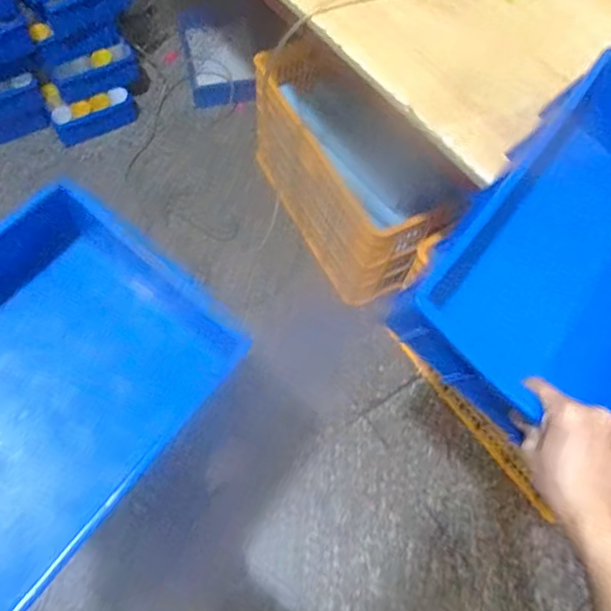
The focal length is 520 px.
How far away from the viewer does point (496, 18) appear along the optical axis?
874mm

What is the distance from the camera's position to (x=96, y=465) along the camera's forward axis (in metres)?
0.540

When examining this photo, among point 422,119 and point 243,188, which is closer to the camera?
point 422,119

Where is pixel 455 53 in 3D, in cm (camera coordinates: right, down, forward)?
(24.1, -40.9, 84.0)

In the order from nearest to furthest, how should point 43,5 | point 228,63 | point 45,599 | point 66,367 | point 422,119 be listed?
point 66,367 → point 422,119 → point 45,599 → point 43,5 → point 228,63

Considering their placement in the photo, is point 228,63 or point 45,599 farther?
point 228,63

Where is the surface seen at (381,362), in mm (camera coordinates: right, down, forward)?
(196, 147, 1417)

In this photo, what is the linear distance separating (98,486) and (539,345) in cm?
49.6

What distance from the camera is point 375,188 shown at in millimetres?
1283

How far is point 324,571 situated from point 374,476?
0.775ft

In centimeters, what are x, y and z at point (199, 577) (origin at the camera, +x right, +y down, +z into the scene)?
(-23.3, 58.8, 116.3)

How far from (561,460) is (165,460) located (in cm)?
102.8

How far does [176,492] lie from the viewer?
1.239 metres

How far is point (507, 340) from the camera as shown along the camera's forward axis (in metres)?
0.611

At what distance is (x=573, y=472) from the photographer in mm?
416

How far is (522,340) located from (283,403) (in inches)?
31.65

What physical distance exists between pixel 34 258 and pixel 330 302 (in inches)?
37.07

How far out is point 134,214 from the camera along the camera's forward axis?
5.000 ft

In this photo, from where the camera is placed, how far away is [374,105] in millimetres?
1250

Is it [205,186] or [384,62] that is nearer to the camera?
[384,62]

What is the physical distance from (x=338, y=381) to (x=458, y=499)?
1.267 ft

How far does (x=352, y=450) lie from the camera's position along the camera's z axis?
1329mm

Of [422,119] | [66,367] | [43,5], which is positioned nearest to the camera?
[66,367]
